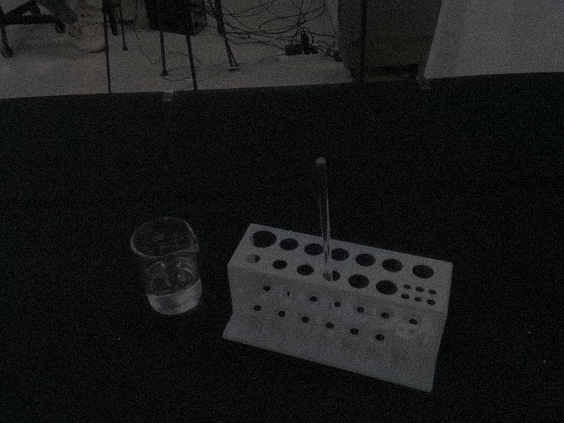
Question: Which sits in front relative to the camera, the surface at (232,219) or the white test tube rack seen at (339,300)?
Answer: The white test tube rack seen at (339,300).

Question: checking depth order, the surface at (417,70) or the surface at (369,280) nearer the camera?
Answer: The surface at (369,280).

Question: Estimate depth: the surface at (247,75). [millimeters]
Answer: Roughly 2691 mm.

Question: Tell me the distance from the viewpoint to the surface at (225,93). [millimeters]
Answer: Roughly 1044 mm.

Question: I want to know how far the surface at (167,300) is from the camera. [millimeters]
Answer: Roughly 616 mm.

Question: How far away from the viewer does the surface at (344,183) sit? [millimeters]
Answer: Roughly 815 mm.

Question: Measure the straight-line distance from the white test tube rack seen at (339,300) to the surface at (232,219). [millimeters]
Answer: Roughly 248 mm.

